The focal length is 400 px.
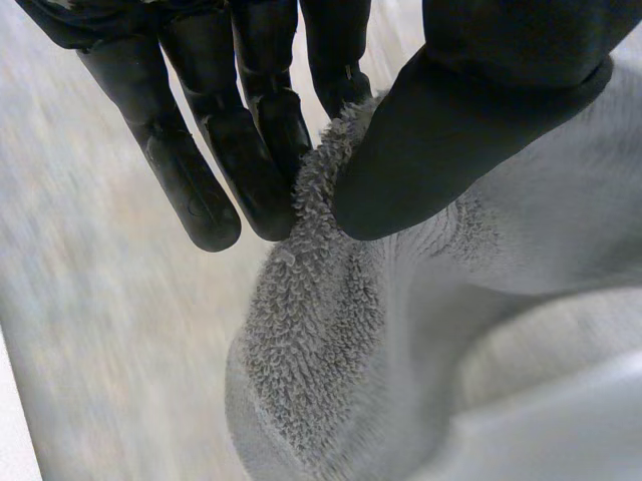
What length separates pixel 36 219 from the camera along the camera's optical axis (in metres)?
0.50

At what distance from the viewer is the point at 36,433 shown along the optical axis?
48.7cm

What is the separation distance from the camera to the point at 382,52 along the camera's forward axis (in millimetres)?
573

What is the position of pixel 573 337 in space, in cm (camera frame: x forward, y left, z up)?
(60.3, -38.8, -14.5)

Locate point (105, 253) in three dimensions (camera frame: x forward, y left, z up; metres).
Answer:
(0.508, 0.280, -0.012)

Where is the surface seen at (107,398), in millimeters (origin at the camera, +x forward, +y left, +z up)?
(502, 275, -199)

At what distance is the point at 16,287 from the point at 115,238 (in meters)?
0.13

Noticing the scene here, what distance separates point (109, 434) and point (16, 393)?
120mm

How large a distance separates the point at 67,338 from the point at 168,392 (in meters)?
0.14

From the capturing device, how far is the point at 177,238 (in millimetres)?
522

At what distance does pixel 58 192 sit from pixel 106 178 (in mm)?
61

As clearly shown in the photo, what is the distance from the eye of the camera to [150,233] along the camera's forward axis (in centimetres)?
51.7

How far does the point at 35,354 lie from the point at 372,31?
630 mm

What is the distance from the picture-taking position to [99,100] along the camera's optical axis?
1.682 ft

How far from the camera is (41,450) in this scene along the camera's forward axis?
0.49 m

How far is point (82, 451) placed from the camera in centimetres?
49.5

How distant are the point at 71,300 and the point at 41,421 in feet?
0.51

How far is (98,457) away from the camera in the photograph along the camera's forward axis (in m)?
0.50
